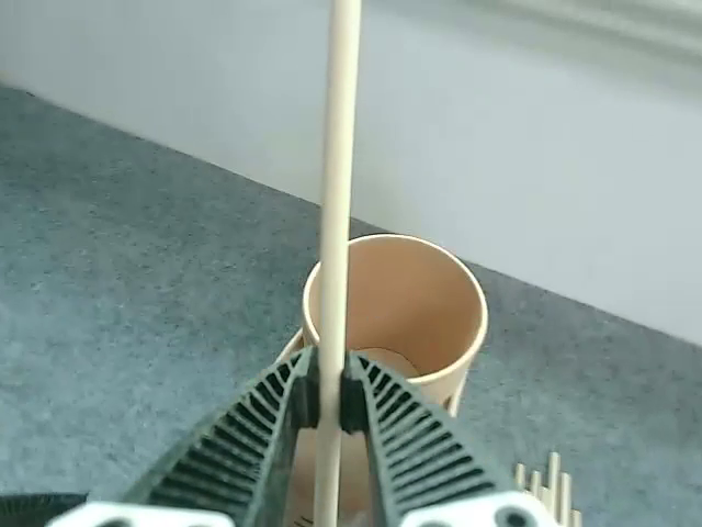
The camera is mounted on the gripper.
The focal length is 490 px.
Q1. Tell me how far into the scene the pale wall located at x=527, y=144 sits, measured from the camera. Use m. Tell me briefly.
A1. The depth of the pale wall located at x=527, y=144 is 0.391 meters.

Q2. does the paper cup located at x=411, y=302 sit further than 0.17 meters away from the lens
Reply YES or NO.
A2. YES

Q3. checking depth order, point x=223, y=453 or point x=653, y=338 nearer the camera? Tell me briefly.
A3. Of point x=223, y=453 and point x=653, y=338, the shallower in depth is point x=223, y=453.

